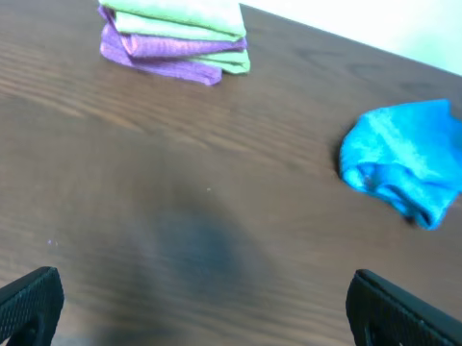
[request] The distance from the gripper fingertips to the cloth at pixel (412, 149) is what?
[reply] 416mm
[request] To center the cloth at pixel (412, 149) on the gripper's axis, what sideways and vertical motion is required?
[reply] right by 273mm / down by 75mm
